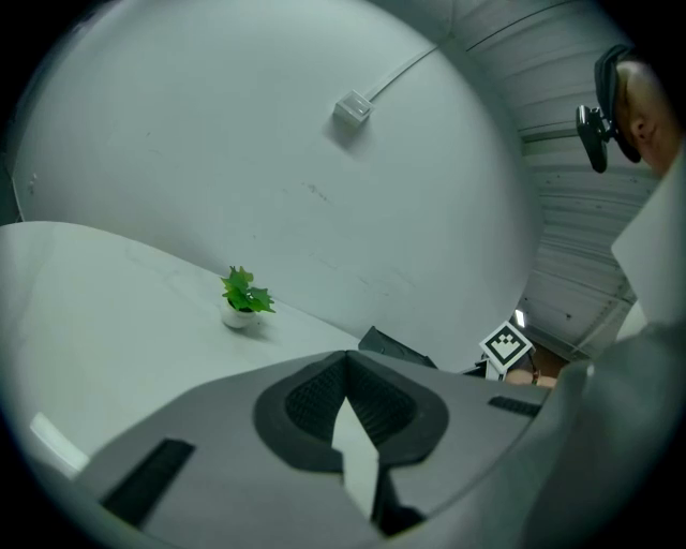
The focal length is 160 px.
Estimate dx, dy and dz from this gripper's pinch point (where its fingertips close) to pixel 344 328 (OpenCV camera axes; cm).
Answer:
(-0.5, 13.7, 42.9)

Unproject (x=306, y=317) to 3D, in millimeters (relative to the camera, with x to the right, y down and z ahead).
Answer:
(-110, 130, 455)

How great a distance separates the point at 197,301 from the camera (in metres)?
0.232

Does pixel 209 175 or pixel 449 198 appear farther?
pixel 449 198

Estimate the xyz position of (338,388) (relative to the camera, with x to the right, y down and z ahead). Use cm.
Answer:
(-0.4, 7.6, 9.3)

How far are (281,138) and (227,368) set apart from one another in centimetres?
50.5

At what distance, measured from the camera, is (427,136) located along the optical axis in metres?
0.439

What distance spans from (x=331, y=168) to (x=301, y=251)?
24.1 centimetres

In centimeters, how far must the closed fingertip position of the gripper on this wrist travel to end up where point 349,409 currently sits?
20.8

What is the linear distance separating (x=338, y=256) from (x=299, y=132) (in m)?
0.364

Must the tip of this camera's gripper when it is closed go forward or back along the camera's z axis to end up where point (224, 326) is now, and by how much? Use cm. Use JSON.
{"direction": "forward", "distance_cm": 12.3}

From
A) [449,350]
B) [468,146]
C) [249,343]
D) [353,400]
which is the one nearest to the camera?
[353,400]

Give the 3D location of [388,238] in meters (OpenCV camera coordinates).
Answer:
(0.143, -0.111, 0.499)

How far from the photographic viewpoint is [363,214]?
45.5cm

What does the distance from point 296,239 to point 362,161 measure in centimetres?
29.5

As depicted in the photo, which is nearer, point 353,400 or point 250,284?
point 353,400

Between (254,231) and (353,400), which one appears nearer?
(353,400)

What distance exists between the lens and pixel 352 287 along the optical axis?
1.663 ft

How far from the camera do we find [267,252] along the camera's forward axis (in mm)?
404

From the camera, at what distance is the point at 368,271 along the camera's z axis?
0.508 meters

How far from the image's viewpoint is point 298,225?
0.411 m

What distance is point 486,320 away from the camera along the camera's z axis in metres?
0.894

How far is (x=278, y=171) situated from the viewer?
357 millimetres

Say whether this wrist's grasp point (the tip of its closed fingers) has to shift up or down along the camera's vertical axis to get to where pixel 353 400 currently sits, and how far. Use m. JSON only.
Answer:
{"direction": "down", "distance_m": 0.035}

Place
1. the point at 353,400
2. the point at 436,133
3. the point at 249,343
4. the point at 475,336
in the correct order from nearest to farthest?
the point at 353,400 → the point at 249,343 → the point at 436,133 → the point at 475,336

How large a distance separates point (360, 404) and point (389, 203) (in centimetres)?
50.4

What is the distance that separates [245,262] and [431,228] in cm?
61.4
